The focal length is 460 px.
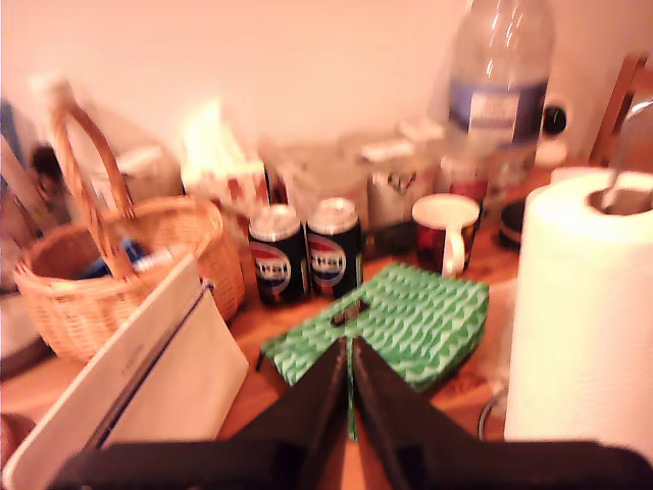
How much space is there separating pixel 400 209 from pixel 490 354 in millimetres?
230

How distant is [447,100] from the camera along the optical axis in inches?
32.87

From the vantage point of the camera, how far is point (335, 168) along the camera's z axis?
625 millimetres

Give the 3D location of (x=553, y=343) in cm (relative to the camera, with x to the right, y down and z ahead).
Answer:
(13.5, 5.7, 28.5)

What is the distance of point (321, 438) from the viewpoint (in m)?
0.091

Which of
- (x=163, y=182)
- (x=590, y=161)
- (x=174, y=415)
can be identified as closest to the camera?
(x=174, y=415)

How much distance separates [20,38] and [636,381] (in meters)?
0.695

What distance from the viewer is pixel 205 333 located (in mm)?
416

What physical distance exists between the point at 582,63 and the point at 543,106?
23.3cm

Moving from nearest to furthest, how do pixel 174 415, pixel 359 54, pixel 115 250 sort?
1. pixel 174 415
2. pixel 115 250
3. pixel 359 54

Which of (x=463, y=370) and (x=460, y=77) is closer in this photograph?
(x=463, y=370)

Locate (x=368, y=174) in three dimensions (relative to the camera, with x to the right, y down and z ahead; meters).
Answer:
(0.047, -0.101, 0.608)

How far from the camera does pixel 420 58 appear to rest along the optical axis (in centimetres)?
77.5

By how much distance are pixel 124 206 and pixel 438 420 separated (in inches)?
21.27

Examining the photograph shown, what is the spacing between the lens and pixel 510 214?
64.2 cm

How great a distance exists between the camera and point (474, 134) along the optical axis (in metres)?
0.768

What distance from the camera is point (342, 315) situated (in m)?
0.518

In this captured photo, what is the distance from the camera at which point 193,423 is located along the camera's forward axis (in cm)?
38.4

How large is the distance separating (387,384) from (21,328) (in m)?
0.566

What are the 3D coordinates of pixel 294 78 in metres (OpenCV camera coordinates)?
(-0.060, -0.263, 0.705)

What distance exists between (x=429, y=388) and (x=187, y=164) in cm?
44.3

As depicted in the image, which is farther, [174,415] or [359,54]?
[359,54]

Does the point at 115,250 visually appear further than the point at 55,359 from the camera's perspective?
No
